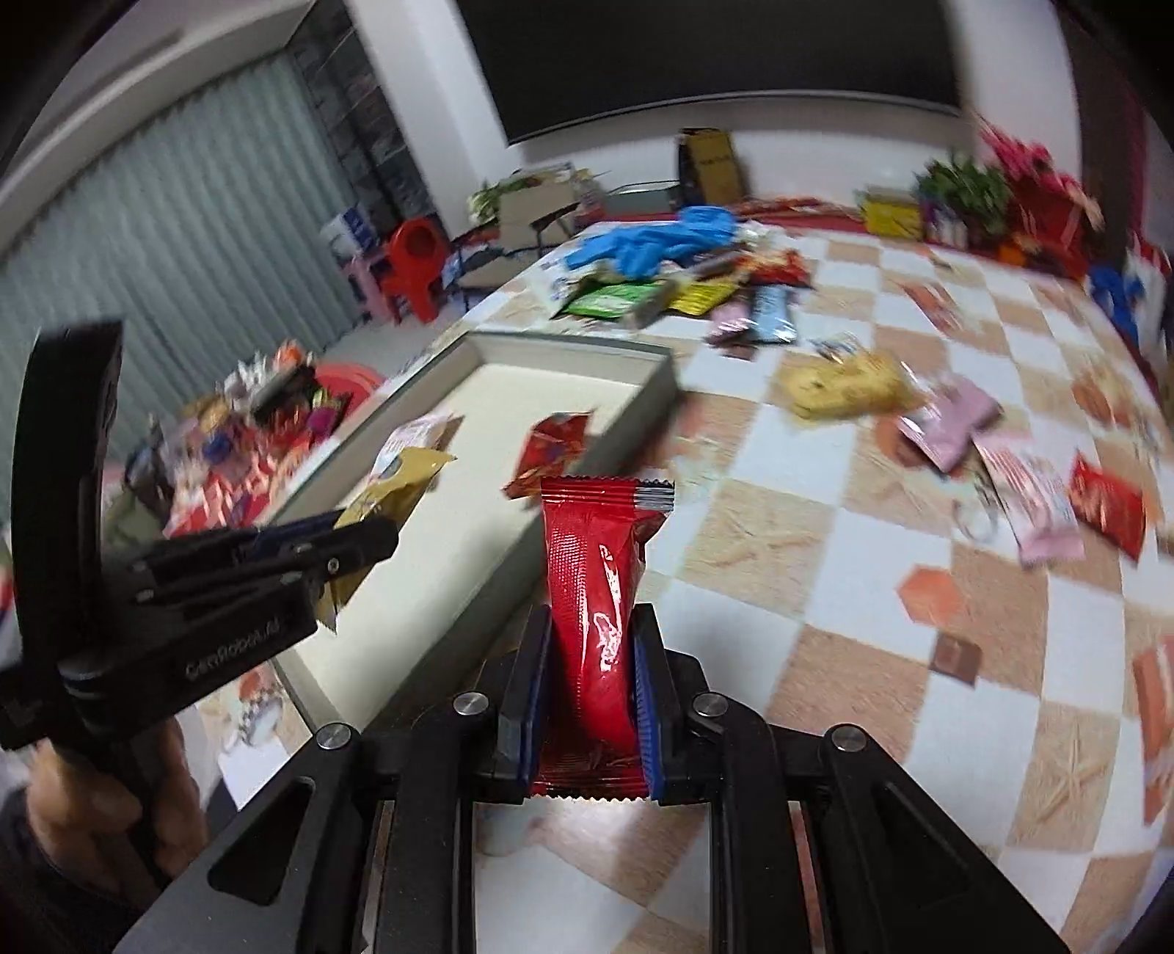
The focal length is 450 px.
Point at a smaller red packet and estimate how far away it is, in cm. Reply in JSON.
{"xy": [556, 439], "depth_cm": 23.4}
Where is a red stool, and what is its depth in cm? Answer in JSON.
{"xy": [417, 249], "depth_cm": 189.4}
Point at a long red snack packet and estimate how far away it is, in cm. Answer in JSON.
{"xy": [601, 521], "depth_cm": 12.3}
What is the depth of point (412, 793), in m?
0.051
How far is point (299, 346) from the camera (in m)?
2.387
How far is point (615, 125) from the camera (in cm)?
135.2
